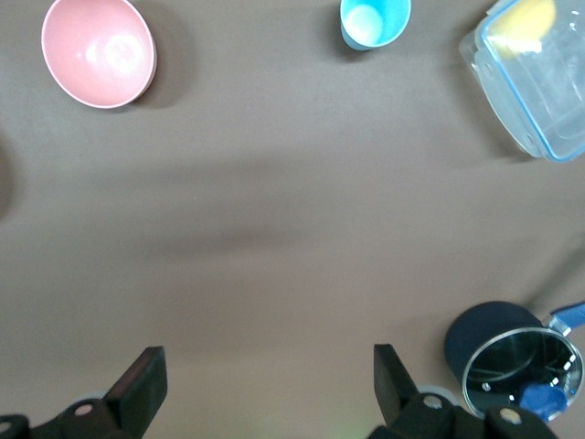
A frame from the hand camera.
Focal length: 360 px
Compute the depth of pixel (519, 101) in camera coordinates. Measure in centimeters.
Around 41.5 centimeters.
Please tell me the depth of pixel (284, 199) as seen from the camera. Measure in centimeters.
Around 52.8 centimeters.
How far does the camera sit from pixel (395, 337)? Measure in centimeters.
Around 58.9 centimeters.
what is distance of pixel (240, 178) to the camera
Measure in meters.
Around 0.521 meters.
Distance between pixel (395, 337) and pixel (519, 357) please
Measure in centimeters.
Around 20.0 centimeters.
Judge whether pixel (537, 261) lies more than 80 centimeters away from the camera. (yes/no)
No.
